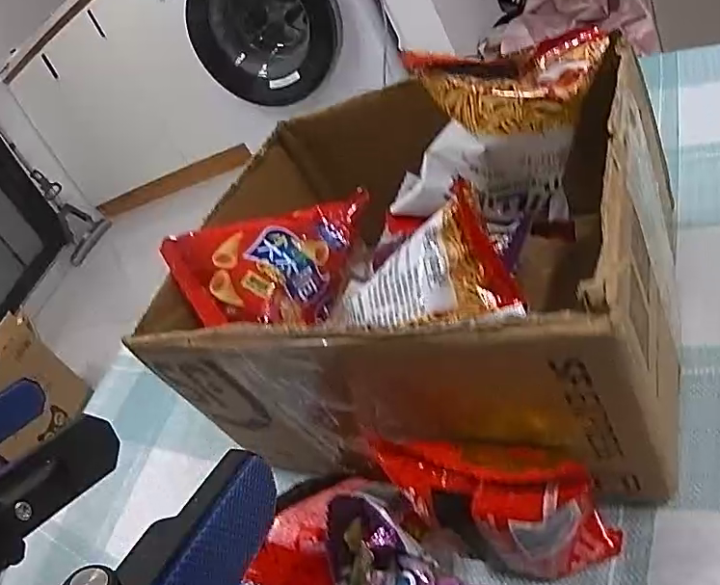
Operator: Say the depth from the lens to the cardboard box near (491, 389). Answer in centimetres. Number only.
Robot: 16.0
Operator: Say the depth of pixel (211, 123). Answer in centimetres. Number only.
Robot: 213.1
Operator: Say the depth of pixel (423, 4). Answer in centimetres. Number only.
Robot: 147.8
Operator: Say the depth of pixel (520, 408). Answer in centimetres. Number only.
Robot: 16.2
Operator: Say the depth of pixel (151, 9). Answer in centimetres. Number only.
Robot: 180.6
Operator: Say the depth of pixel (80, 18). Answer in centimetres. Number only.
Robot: 194.9
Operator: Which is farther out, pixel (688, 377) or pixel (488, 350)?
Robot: pixel (688, 377)
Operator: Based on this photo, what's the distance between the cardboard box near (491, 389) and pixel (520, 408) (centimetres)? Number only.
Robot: 1.1
